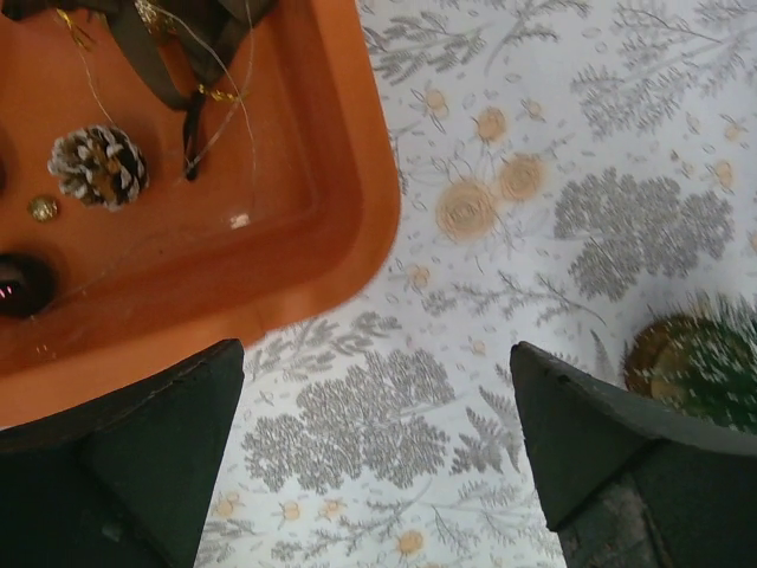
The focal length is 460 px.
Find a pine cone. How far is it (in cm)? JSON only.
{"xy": [98, 166], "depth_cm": 23.4}
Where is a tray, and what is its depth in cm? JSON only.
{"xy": [367, 178], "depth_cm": 18.5}
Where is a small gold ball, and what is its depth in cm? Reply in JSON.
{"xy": [43, 210], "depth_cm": 26.1}
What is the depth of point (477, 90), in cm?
28.4
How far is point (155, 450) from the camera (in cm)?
9.1
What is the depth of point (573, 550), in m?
0.100
